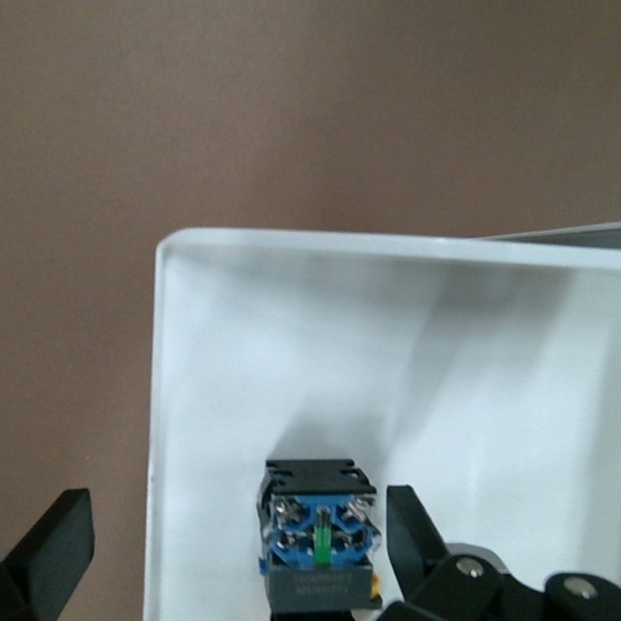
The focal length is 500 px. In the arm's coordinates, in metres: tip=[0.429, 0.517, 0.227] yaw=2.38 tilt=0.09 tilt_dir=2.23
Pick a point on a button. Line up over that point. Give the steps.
Button: pixel (318, 550)
Spot straight below the gripper: (238, 479)
Gap right in the image ≈ 0.024 m
Gap up in the image ≈ -0.013 m
Image right, in the arm's axes = (cos(yaw), sin(yaw)) = (cos(2.38), sin(2.38)) = (-0.724, 0.690)
Image up, in the arm's axes = (-sin(yaw), cos(yaw)) = (-0.690, -0.724)
Move = gap right × image right + gap up × image up = 0.024 × (-0.724, 0.690) + (-0.013) × (-0.690, -0.724) = (-0.008, 0.026) m
Goal = tip + move = (0.429, 0.517) + (-0.008, 0.026) = (0.421, 0.543) m
Distance to move = √((-0.008)² + 0.026²) = 0.027 m
Lined up to begin with (within 0.02 m)? 0.027 ≥ 0.02, so no
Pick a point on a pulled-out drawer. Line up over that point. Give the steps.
Pulled-out drawer: pixel (243, 337)
Spot straight below the gripper: (238, 479)
Gap right in the image ≈ 0.003 m
Gap up in the image ≈ 0.051 m
Image right, in the arm's axes = (cos(yaw), sin(yaw)) = (cos(2.38), sin(2.38)) = (-0.724, 0.690)
Image up, in the arm's axes = (-sin(yaw), cos(yaw)) = (-0.690, -0.724)
Move = gap right × image right + gap up × image up = 0.003 × (-0.724, 0.690) + 0.051 × (-0.690, -0.724) = (-0.037, -0.035) m
Goal = tip + move = (0.429, 0.517) + (-0.037, -0.035) = (0.392, 0.482) m
Distance to move = √((-0.037)² + (-0.035)²) = 0.051 m
Lined up to begin with (within 0.02 m)? 0.051 ≥ 0.02, so no
